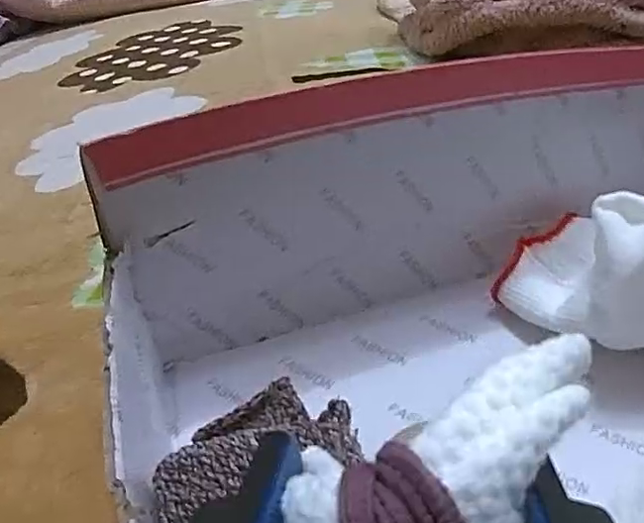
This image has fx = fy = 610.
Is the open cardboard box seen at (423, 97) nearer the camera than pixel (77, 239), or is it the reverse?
the open cardboard box seen at (423, 97)
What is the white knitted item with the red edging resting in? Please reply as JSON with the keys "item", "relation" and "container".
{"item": "white knitted item with red edging", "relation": "in", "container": "open box"}
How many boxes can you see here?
Just one
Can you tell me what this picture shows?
An open white-lined box with a red rim sits on a tan patterned cloth, holding knitted items in white and brownish tones, with part of a gripper at the bottom edge.
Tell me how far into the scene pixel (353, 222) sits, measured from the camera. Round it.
approximately 8 inches
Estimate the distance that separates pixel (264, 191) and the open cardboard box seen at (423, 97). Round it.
approximately 2 inches
